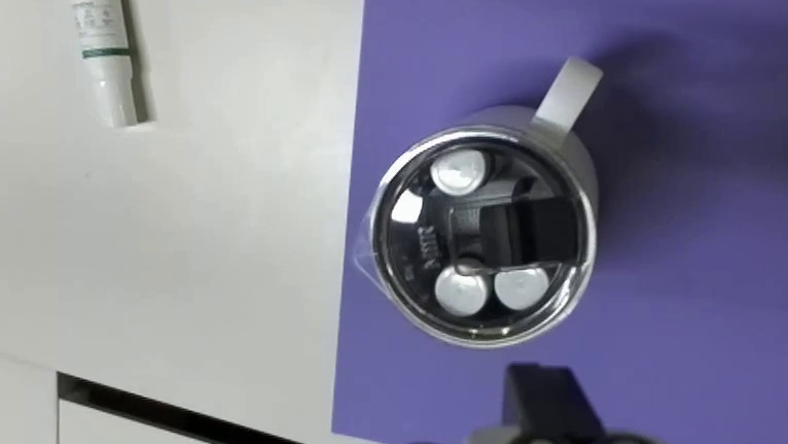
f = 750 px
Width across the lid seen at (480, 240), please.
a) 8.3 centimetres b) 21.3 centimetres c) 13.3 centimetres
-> a
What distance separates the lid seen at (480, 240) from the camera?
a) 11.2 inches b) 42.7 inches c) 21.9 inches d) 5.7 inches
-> a
